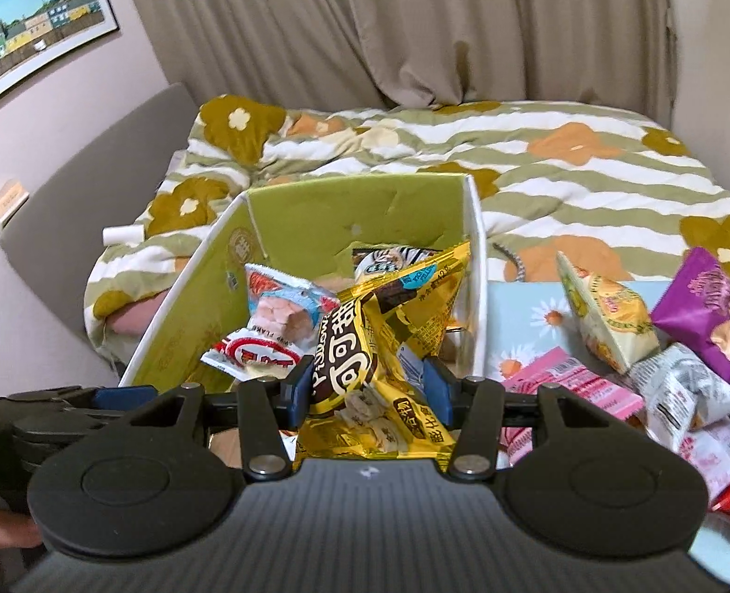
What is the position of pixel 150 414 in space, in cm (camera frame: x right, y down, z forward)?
(-5.5, 3.1, 7.3)

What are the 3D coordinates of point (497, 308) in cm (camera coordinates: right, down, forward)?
(13.3, 1.3, 33.3)

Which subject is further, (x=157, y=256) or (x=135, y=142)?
(x=135, y=142)

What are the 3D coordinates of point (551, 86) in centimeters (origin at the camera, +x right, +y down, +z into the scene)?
(71.5, -79.6, 101.1)

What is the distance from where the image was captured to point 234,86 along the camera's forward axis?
1.233 m

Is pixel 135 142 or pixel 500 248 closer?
pixel 500 248

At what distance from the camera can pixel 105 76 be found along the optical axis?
85.7 cm

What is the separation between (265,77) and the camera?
1204 millimetres

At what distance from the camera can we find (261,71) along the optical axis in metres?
1.180

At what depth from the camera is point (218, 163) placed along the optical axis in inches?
40.69

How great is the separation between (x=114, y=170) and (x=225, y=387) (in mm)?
1077

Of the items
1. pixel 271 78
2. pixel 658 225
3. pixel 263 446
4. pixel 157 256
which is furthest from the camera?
pixel 271 78

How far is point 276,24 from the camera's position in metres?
1.002

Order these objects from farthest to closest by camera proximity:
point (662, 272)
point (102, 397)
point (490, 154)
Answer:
1. point (490, 154)
2. point (662, 272)
3. point (102, 397)

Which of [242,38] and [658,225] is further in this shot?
[242,38]

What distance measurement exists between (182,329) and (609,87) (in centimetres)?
148.9

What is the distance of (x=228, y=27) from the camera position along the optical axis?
3.317ft

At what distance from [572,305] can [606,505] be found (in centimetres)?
24.8

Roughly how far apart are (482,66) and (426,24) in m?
0.247

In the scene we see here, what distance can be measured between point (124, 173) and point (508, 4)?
4.804 ft

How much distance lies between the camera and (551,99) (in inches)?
41.37

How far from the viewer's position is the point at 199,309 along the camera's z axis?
0.295 m

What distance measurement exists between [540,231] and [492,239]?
0.103 meters
